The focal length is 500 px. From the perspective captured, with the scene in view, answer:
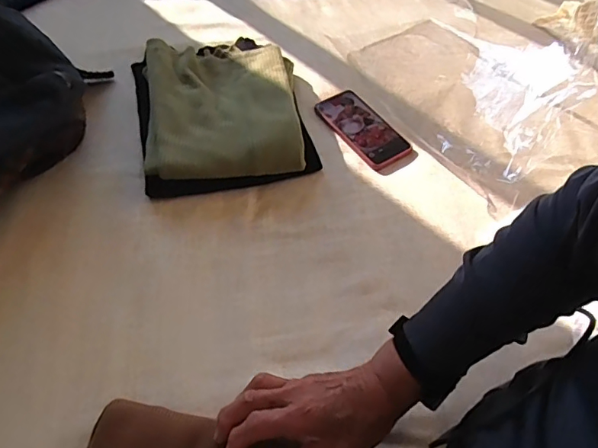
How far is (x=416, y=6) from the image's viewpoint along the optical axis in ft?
3.172

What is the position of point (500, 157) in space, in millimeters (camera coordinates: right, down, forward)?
(301, -100, 727)

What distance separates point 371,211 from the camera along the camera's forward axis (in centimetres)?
67.7

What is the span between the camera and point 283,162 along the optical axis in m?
0.691

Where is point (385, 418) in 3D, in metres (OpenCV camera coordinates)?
(0.073, 0.165, 0.417)

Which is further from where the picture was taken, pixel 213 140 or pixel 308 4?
pixel 308 4

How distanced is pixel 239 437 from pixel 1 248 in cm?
39.4

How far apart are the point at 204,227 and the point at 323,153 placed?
213 millimetres

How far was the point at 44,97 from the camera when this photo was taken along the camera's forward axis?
61.5 cm

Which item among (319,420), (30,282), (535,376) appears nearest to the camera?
(535,376)

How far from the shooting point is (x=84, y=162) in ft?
2.351

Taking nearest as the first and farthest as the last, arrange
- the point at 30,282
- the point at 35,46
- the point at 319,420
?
the point at 319,420 → the point at 30,282 → the point at 35,46

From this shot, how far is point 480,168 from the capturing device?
69.7 centimetres

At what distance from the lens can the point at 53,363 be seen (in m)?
0.521

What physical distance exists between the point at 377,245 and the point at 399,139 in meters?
0.201

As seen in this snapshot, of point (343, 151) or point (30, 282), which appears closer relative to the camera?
point (30, 282)

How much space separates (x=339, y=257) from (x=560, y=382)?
32.9 cm

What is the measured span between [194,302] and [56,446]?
0.629 ft

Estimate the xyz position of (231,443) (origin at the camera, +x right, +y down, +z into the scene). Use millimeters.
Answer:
(-57, 187, 425)

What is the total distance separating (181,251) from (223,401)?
8.11 inches

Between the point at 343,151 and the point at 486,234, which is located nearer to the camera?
the point at 486,234

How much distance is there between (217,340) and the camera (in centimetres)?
55.7

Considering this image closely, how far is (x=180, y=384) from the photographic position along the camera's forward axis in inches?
20.38
